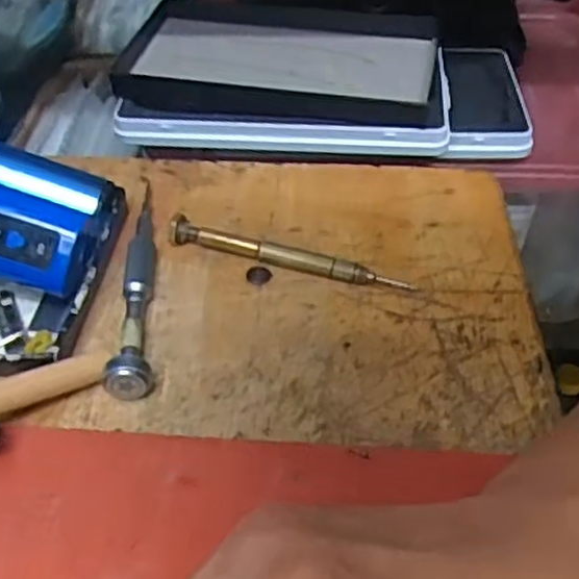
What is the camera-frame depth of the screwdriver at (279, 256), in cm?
32.6
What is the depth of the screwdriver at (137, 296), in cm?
31.5
